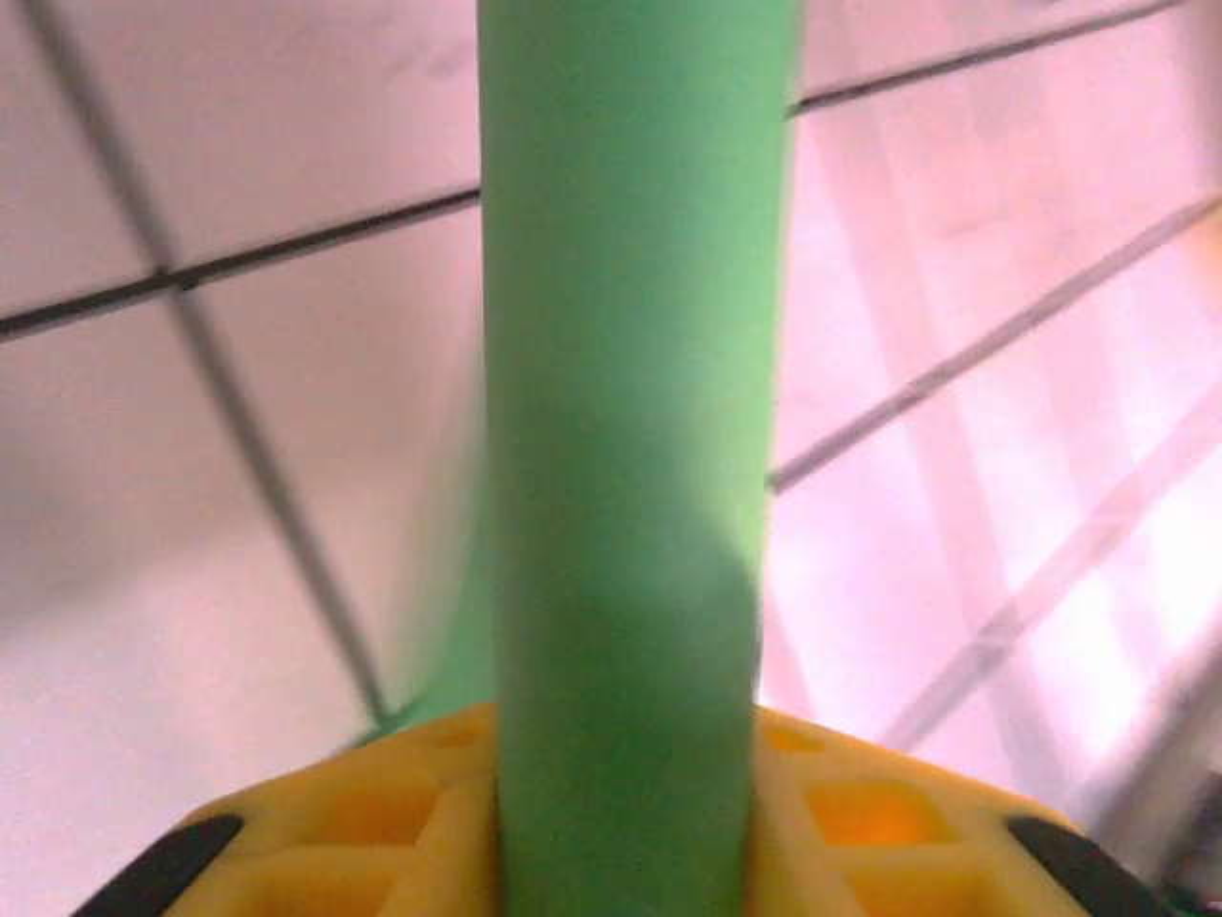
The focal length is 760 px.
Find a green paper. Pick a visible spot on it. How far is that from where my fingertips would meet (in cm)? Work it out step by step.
Where the fingertips would meet: pixel (618, 738), depth ~ 9.4 cm
Green paper: pixel (634, 113), depth ~ 5.2 cm
Ahead = object depth - fingertip depth = 5.2 - 9.4 = -4.2 cm
Right of the fingertips ~ 0.0 cm
Down from the fingertips ~ -5.8 cm
Distance = sqrt(ahead**2 + right**2 + down**2) = sqrt((-4.2)**2 + 0.0**2 + (-5.8)**2) = 7.2 cm
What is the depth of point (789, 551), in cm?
22.4
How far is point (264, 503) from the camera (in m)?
0.149
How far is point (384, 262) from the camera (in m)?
0.163
